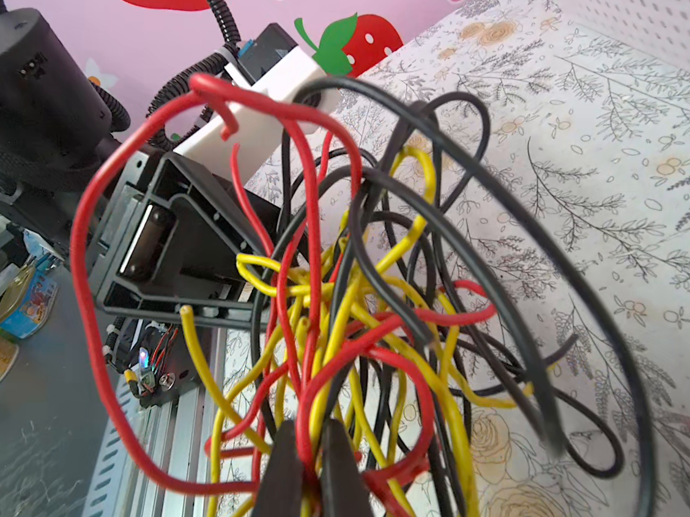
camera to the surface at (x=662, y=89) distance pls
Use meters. Depth: 0.294 meters.
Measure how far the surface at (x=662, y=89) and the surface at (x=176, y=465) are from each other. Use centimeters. Just about 43.3 centimeters.
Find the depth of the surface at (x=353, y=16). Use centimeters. Somewhere near 56.0 centimeters.
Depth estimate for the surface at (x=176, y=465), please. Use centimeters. I'd estimate 31.8 centimeters.
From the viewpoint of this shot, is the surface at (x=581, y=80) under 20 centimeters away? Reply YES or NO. NO
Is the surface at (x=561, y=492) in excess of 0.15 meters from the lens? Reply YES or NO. YES
